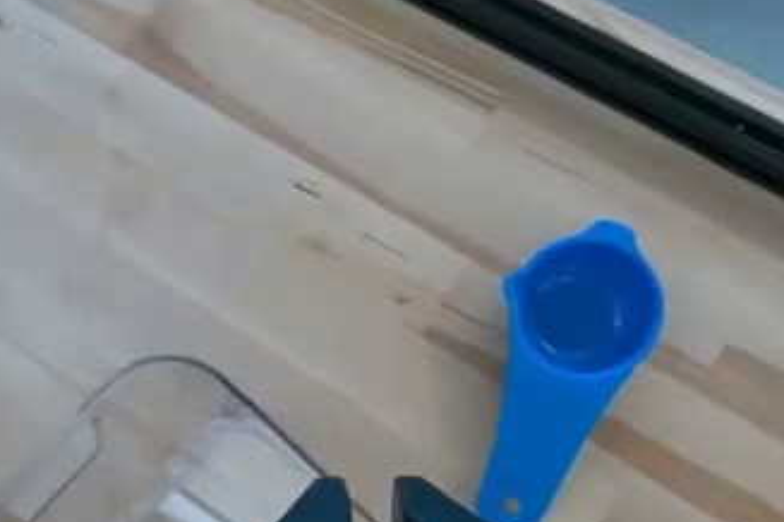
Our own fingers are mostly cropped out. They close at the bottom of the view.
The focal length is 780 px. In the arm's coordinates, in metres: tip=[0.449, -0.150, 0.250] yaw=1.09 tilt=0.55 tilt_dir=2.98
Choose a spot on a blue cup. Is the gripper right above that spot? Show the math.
Blue cup: pixel (583, 293)
Spot straight below the gripper: (431, 501)
Gap right in the image ≈ 0.067 m
Gap up in the image ≈ 0.089 m
Image right, in the arm's axes = (cos(yaw), sin(yaw)) = (cos(1.09), sin(1.09)) = (0.462, 0.887)
Image up, in the arm's axes = (-sin(yaw), cos(yaw)) = (-0.887, 0.462)
Move = gap right × image right + gap up × image up = 0.067 × (0.462, 0.887) + 0.089 × (-0.887, 0.462) = (-0.048, 0.101) m
New position = tip + move = (0.449, -0.150) + (-0.048, 0.101) = (0.401, -0.049) m
Length of the move = √((-0.048)² + 0.101²) = 0.112 m
Lined up (within 0.02 m)? 0.112 ≥ 0.02, so no
